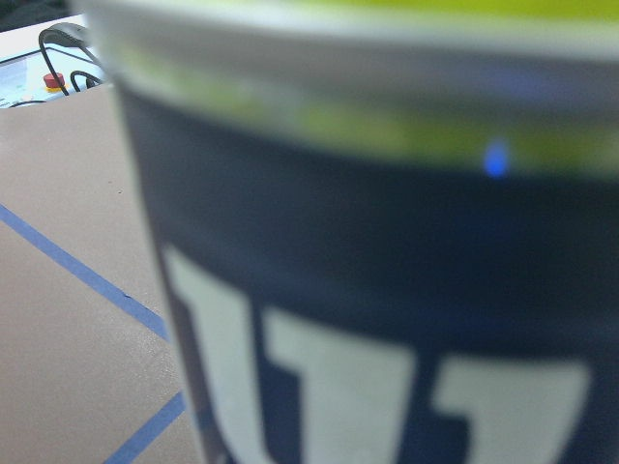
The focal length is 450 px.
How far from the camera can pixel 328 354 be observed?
14.4cm

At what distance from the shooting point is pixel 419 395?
0.138 m

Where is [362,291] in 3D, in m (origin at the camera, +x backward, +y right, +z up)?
(-0.147, 0.017, -0.019)

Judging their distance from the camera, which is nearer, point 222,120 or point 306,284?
point 306,284

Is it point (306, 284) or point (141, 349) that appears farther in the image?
point (141, 349)

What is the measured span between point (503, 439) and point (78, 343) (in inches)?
9.08

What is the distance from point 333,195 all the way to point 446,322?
0.056m

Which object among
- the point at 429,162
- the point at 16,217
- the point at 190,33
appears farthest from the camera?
the point at 16,217

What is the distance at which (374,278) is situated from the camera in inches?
5.81

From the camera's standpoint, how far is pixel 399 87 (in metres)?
0.177

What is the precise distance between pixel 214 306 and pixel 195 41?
0.390ft

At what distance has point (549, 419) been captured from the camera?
0.467ft

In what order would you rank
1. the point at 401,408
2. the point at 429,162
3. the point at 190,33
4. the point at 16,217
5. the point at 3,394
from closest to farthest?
the point at 401,408
the point at 429,162
the point at 190,33
the point at 3,394
the point at 16,217

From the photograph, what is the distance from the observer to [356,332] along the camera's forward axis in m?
0.144

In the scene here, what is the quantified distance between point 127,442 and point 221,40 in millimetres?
195

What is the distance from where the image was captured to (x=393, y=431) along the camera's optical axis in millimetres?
137

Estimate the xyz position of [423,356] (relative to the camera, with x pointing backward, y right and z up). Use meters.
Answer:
(-0.141, 0.036, -0.039)

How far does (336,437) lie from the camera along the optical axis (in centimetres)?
14.2

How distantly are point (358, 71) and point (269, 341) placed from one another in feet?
0.362

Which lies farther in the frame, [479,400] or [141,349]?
[141,349]

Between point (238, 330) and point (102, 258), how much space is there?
19.9cm

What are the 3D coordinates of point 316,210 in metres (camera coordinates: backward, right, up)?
(-0.156, 0.002, 0.008)

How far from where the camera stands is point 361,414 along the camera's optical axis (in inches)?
5.50
